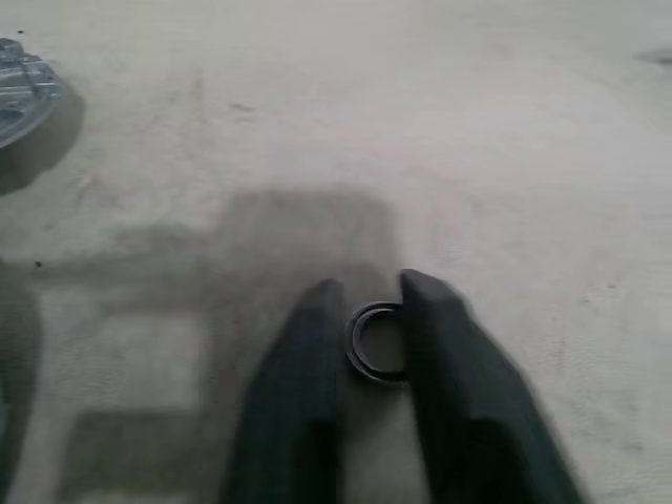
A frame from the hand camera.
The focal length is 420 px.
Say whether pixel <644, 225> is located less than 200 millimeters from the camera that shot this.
yes
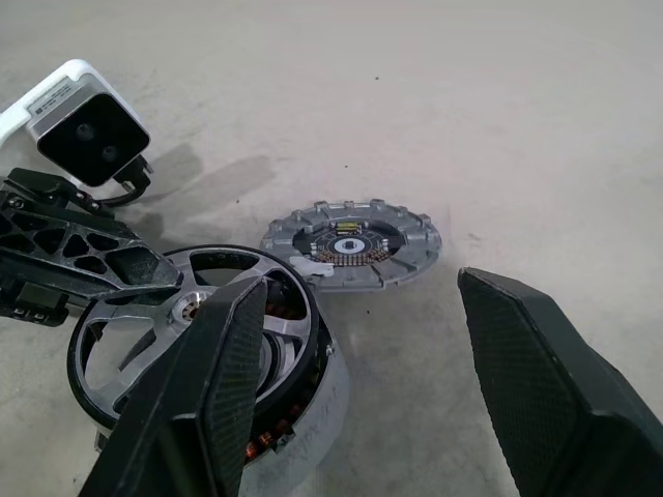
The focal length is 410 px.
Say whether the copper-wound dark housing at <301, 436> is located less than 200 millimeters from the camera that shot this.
yes
